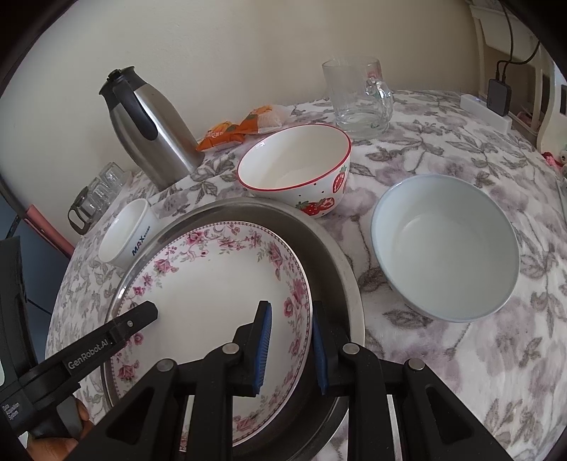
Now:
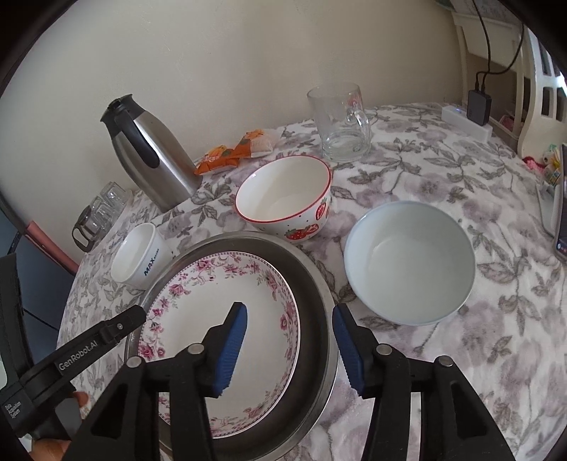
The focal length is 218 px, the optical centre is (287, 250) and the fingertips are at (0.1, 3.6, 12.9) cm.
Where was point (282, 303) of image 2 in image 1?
[287, 282]
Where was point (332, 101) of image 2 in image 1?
[350, 72]
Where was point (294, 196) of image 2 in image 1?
[307, 168]
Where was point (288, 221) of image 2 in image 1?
[301, 190]
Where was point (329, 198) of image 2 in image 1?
[348, 170]
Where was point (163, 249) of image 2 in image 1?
[155, 227]
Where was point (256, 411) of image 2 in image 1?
[248, 421]
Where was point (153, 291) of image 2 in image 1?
[136, 267]
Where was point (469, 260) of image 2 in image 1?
[511, 247]
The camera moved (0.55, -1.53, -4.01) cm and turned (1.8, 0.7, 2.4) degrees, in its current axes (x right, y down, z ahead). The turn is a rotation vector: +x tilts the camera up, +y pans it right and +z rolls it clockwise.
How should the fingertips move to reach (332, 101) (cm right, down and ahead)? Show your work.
Same point in image 1: (350, 72)
Lens distortion: too large to triangulate
Depth ≈ 23.7 cm
Right of the camera ≈ 6.0 cm
Down from the camera ≈ -19.8 cm
Offset = (right, down, depth) − fingertips = (6.0, -19.8, 23.7) − (0.1, 3.6, 12.9) = (5.9, -23.4, 10.8) cm
If I closed now, would that point be between the fingertips? no
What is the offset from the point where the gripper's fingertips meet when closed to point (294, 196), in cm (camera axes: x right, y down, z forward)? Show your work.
Same point in image 1: (307, 168)
Lens distortion: too large to triangulate
Depth ≈ 30.0 cm
Right of the camera = (x − centre x) × depth / focal length = (294 − 287) × 30.0 / 218 = 1.0 cm
Down from the camera = (y − centre y) × depth / focal length = (196 − 250) × 30.0 / 218 = -7.4 cm
Offset = (right, down, depth) − fingertips = (1.0, -7.4, 30.0) − (0.1, 3.6, 12.9) = (0.9, -11.0, 17.1) cm
If I closed now, would that point be between the fingertips? no
